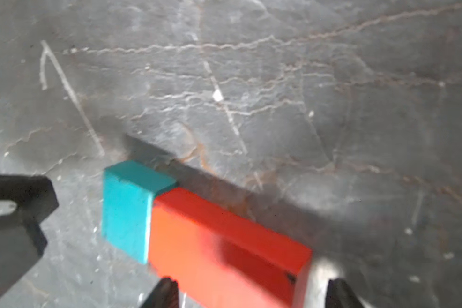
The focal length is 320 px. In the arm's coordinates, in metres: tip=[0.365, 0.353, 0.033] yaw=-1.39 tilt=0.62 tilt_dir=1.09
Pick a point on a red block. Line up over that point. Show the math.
Red block: at (239, 266)
Where the gripper would land: (262, 285)
Gap right in the picture ≈ -0.009 m
Gap up in the picture ≈ 0.003 m
Picture right, in the arm's axes = (cos(yaw), sin(yaw)) = (cos(-1.39), sin(-1.39)) = (0.180, -0.984)
Picture up, in the arm's axes = (-sin(yaw), cos(yaw)) = (0.984, 0.180)
Move = gap right * picture right + gap up * picture up = -0.009 * (0.180, -0.984) + 0.003 * (0.984, 0.180) = (0.001, 0.009) m
New position = tip + move = (0.365, 0.353) + (0.001, 0.009) = (0.366, 0.362) m
Length of the move = sqrt(0.001^2 + 0.009^2) = 0.009 m
Lined up to begin with (within 0.02 m)? 0.009 < 0.02, so yes
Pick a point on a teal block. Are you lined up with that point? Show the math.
Teal block: at (132, 184)
Where the gripper would land: (262, 285)
Gap right in the picture ≈ -0.058 m
Gap up in the picture ≈ 0.020 m
Picture right, in the arm's axes = (cos(yaw), sin(yaw)) = (cos(-1.39), sin(-1.39)) = (0.180, -0.984)
Picture up, in the arm's axes = (-sin(yaw), cos(yaw)) = (0.984, 0.180)
Move = gap right * picture right + gap up * picture up = -0.058 * (0.180, -0.984) + 0.020 * (0.984, 0.180) = (0.009, 0.061) m
New position = tip + move = (0.365, 0.353) + (0.009, 0.061) = (0.374, 0.414) m
Length of the move = sqrt(0.009^2 + 0.061^2) = 0.062 m
Lined up (within 0.02 m)? 0.062 >= 0.02, so no
